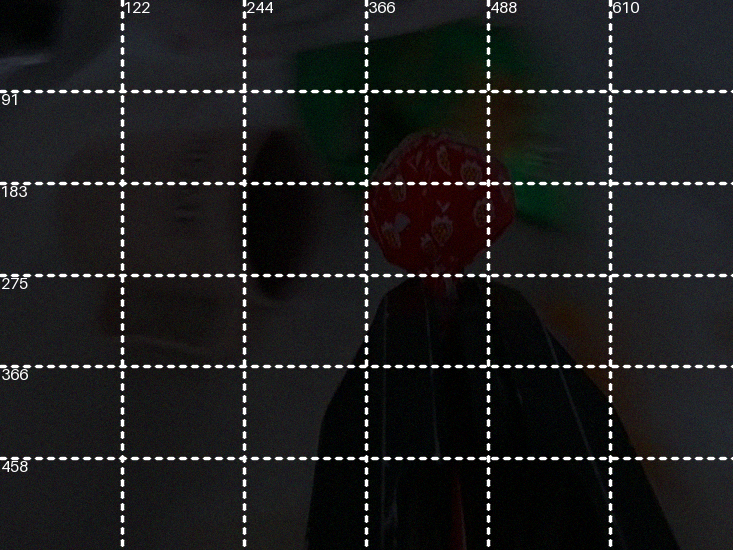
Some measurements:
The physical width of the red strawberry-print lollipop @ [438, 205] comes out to 25 millimetres.
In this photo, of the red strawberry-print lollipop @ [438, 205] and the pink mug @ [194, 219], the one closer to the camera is the red strawberry-print lollipop.
